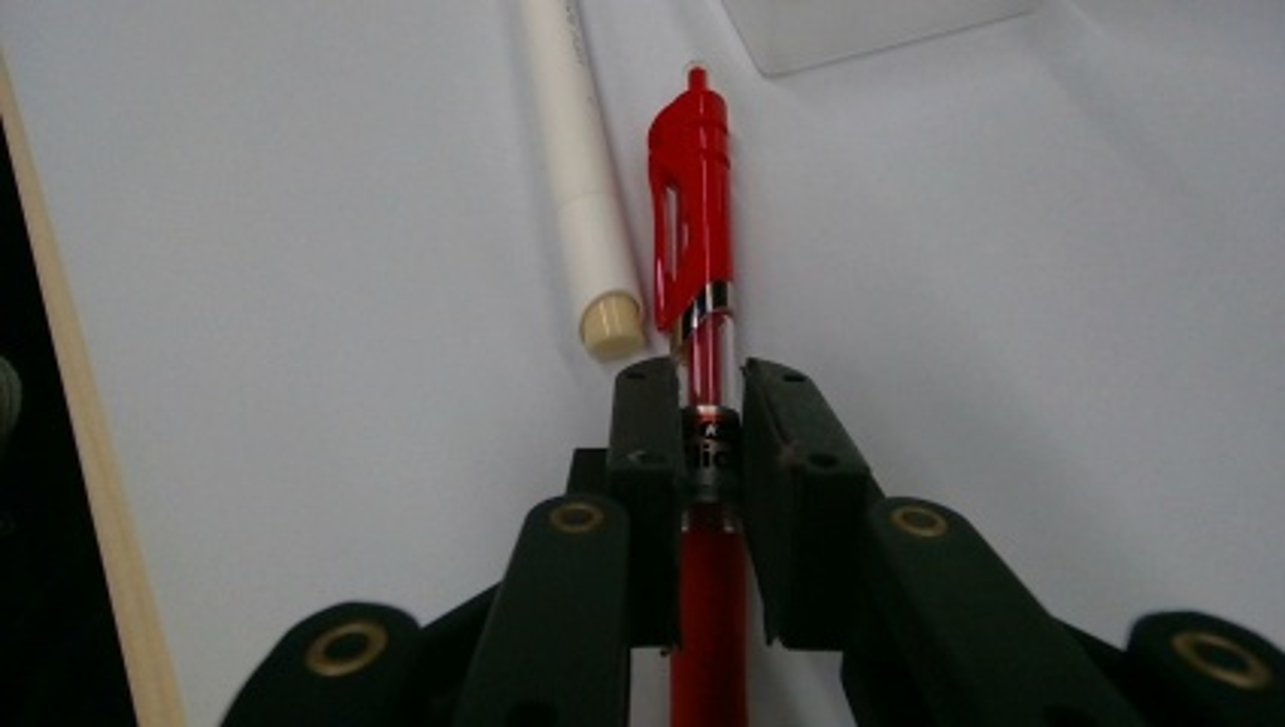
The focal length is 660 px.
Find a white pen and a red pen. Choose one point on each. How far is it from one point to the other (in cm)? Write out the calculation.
White pen: pixel (595, 252), depth: about 11.8 cm
Red pen: pixel (689, 168), depth: about 10.8 cm
Offset in the image plane: about 2.0 cm
Depth offset = 11.8 - 10.8 = 1.0 cm
Total distance = sqrt(offset in the image plane^2 + depth offset^2) = sqrt(2.0^2 + 1.0^2) = 2.2 cm
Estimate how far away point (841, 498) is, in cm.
6.9
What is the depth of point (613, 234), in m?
0.12
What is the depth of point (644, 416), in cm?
8.1
